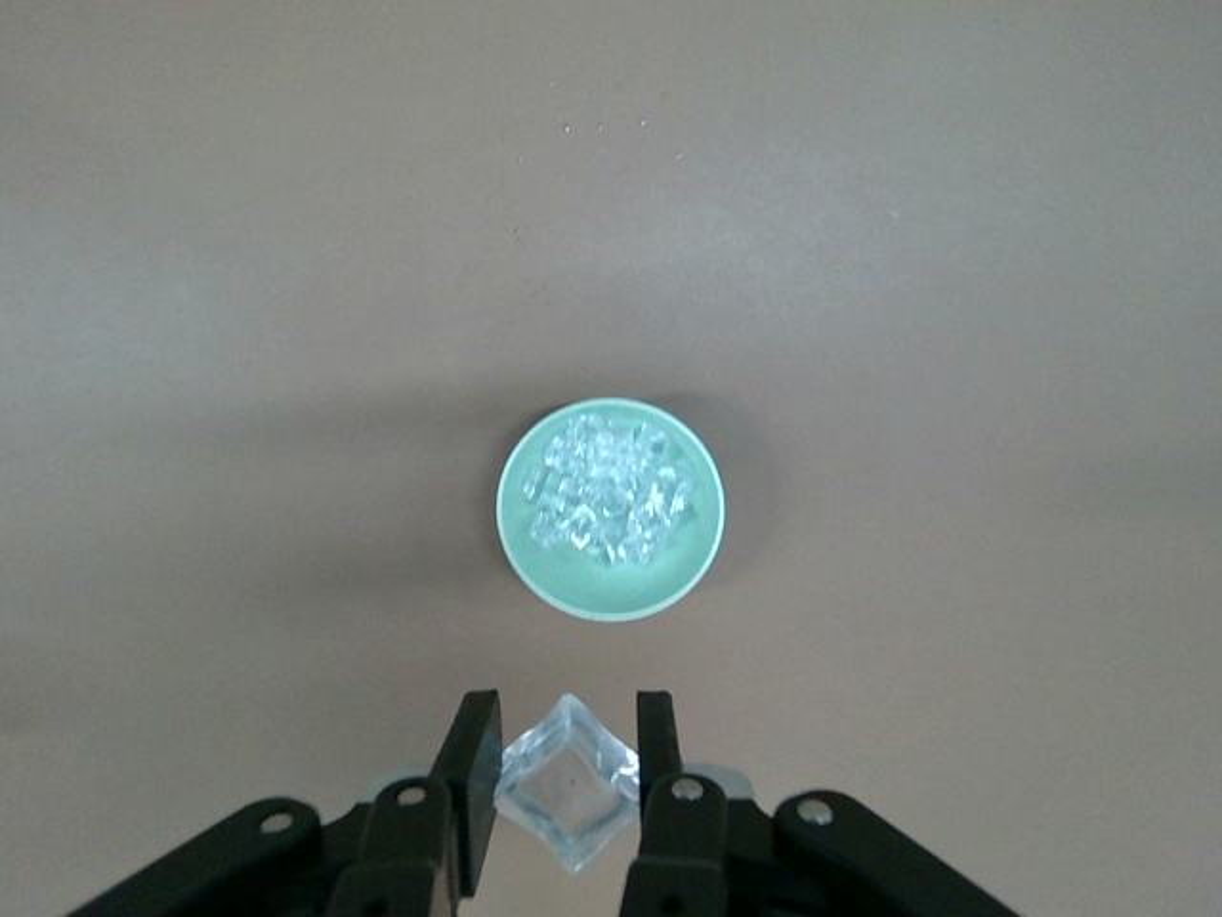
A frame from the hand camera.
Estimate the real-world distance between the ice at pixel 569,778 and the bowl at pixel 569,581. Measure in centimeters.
28.6

